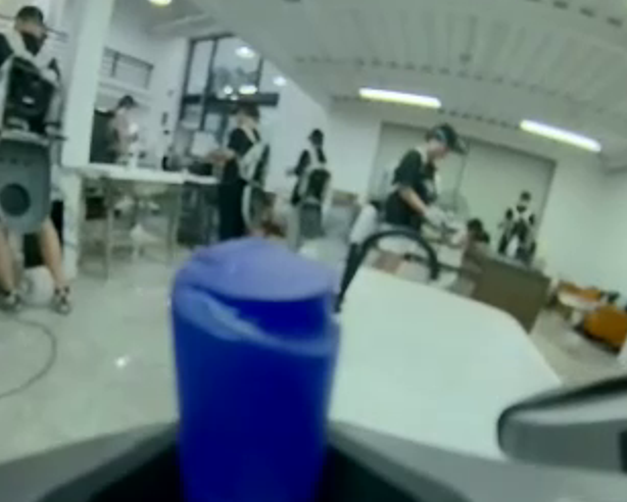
- If you measured from the camera, how much farther would the point at [60, 239] be than the bottle at [252, 398]?
- 1.40 metres
- From where this photo was taken, how far away is the point at [164, 260]?
- 2.44 metres
- Is the point at [54, 111] nearer to the point the photo was taken from than the point at [139, 194]?
- yes
- How far back is the point at [154, 356] relative to the point at [3, 427], as seen by the camera?
- 0.65 metres
- I want to know how far the point at [397, 74] is from the camera.
- 4.10 metres
